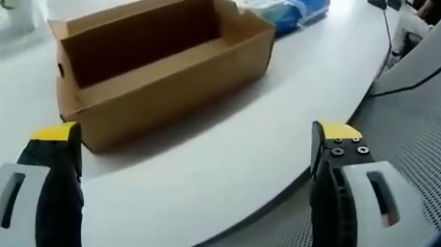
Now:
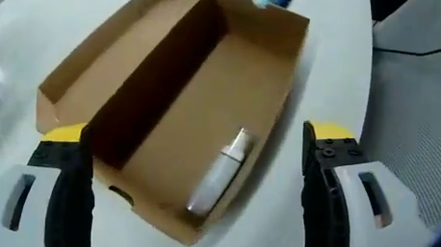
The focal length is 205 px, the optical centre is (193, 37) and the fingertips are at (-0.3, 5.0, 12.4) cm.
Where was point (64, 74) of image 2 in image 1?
[87, 21]
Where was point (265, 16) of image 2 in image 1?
[242, 21]
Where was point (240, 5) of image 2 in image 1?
[229, 10]
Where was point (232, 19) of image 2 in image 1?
[224, 26]
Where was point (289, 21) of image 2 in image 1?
[260, 27]
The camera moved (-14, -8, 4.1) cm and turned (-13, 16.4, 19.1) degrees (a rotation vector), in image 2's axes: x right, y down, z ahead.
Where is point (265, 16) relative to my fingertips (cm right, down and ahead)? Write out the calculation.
Same point in image 1: (242, 21)
Lens distortion: small
Without the rotation = (242, 21) rotated by (13, -16.4, -19.1) degrees = (168, -32)
Shift in x = 168 - 265 = -97 px
Pixels from centre = 168 - 193 = -25 px
Depth = (focal length · move right - pixels from centre · move ahead) / shift = (205 · (-14) - (-25) · 4.1) / (-97) = (-2870 - (-102.5)) / (-97) = -2767.5 / (-97) = 28.5 cm
Right of the camera ≈ 10.5 cm
Down from the camera ≈ -3.0 cm
From the fingertips = (right, down, depth) - fingertips = (10.5, -3.0, 28.5) - (-0.3, 5.0, 12.4) = (10.8, -8.0, 16.1) cm
Between the fingers? no
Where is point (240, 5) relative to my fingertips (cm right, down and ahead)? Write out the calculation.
Same point in image 1: (229, 10)
Lens distortion: small
Without the rotation = (229, 10) rotated by (13, -16.4, -19.1) degrees = (151, -40)
Shift in x = 151 - 240 = -89 px
Pixels from centre = 151 - 193 = -42 px
Depth = (focal length · move right - pixels from centre · move ahead) / shift = (205 · (-14) - (-42) · 4.1) / (-89) = (-2870 - (-172.2)) / (-89) = -2697.8 / (-89) = 30.3 cm
Right of the camera ≈ 7.1 cm
Down from the camera ≈ -4.9 cm
From the fingertips = (right, down, depth) - fingertips = (7.1, -4.9, 30.3) - (-0.3, 5.0, 12.4) = (7.4, -9.9, 17.9) cm
Between the fingers? no
